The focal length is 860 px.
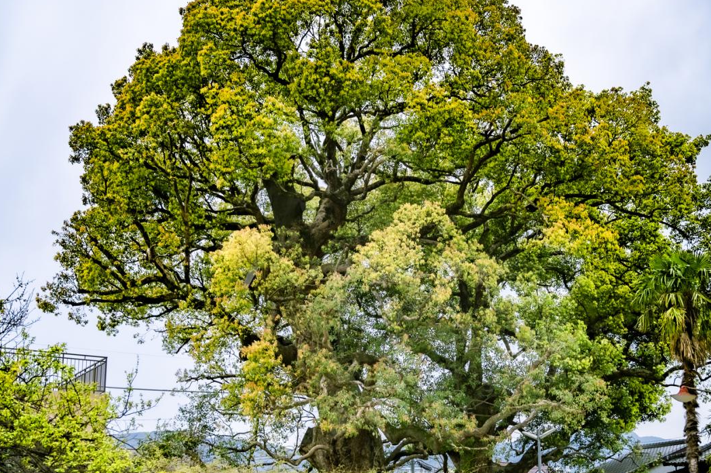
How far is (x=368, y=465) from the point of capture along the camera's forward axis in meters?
26.2

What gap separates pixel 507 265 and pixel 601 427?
6016 millimetres

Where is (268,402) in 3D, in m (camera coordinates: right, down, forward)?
(-2.29, 4.39, 22.76)

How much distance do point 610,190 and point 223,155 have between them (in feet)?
39.3

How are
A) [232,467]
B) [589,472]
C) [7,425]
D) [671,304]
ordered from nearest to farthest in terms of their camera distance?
[7,425]
[671,304]
[232,467]
[589,472]

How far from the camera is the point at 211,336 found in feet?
76.0

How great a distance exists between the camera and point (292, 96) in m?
24.6

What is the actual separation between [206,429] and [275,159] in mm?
8310

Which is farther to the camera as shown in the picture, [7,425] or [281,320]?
[281,320]

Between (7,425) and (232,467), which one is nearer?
(7,425)

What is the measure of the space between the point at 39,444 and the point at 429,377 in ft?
42.2

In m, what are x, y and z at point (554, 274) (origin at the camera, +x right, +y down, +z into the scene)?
(6.70, 1.27, 28.51)

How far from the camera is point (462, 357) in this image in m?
25.8

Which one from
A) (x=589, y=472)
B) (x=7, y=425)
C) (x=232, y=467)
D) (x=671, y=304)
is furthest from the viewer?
(x=589, y=472)

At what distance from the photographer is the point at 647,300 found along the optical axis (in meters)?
21.0

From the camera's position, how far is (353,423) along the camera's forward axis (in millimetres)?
21930

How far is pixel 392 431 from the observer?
26375 mm

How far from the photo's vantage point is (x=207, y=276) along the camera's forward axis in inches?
1081

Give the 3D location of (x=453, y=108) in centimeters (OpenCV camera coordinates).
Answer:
(283, -368, 2471)

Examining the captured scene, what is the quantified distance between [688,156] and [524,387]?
1005 cm

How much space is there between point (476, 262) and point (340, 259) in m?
4.74

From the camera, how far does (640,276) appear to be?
2552cm
